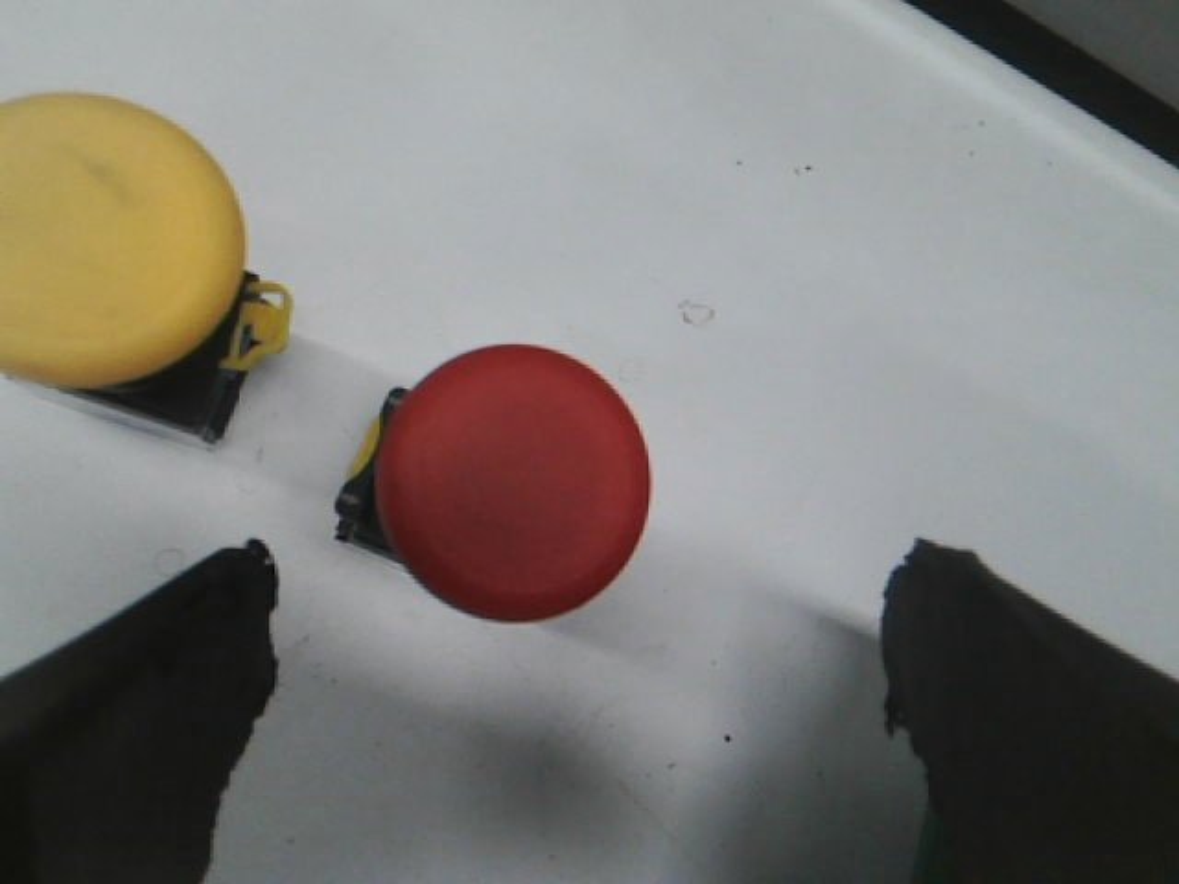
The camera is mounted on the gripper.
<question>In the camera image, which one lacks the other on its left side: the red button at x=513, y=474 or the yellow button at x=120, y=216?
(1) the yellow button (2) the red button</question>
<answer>1</answer>
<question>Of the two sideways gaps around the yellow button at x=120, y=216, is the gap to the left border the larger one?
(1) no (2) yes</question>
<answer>1</answer>
